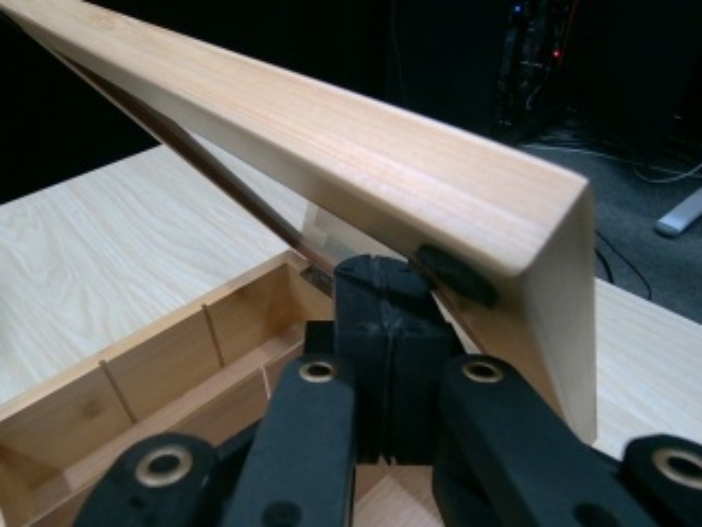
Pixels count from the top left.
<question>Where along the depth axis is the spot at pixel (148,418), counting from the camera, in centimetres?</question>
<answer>Close to 32.4 centimetres.</answer>
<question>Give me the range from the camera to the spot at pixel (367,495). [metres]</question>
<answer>Roughly 0.288 metres from the viewpoint.</answer>
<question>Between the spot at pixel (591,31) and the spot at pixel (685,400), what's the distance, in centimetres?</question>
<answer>About 198.0 centimetres.</answer>
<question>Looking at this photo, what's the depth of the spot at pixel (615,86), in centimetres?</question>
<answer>It's roughly 187.8 centimetres from the lens.</answer>
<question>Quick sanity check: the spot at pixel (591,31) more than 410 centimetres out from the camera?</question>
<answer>No.</answer>
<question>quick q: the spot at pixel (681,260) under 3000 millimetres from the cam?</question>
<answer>Yes.</answer>
